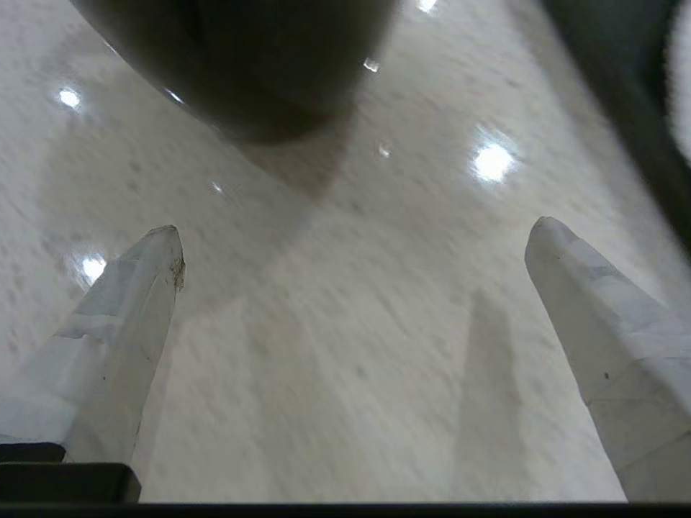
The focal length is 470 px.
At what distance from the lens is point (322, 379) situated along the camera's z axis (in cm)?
15.0

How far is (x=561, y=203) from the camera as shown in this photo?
0.163 m

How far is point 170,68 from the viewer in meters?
0.111

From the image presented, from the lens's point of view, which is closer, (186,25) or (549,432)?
(186,25)

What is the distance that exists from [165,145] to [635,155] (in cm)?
16.6

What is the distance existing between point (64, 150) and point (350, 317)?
12.6 centimetres

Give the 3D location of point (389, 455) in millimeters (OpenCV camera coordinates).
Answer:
(13, 61, 144)

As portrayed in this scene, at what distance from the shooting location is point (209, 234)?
16.2 cm

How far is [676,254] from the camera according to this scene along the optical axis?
157mm

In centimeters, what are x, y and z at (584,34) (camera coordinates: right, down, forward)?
(8.4, -8.0, 17.2)

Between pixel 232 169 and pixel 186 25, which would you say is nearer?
pixel 186 25

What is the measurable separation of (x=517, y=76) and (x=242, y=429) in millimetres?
157

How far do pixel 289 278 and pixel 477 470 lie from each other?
0.084m

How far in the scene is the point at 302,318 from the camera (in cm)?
15.5

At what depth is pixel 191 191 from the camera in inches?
6.57

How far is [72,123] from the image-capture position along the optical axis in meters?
0.174
